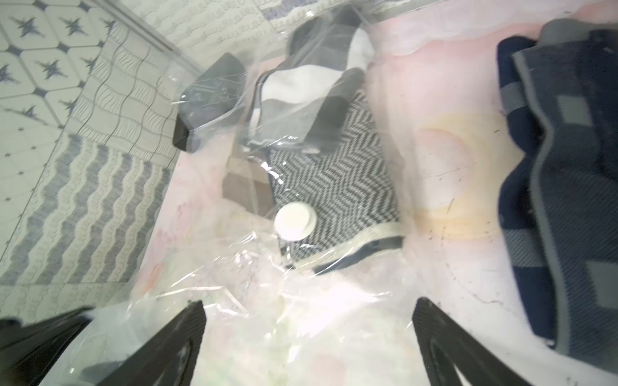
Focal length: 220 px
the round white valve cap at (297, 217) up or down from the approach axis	Down.
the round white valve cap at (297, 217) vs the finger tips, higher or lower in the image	Higher.
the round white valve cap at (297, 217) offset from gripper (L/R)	Left: 1.3 centimetres.
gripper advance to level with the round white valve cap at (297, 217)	17.1 centimetres.
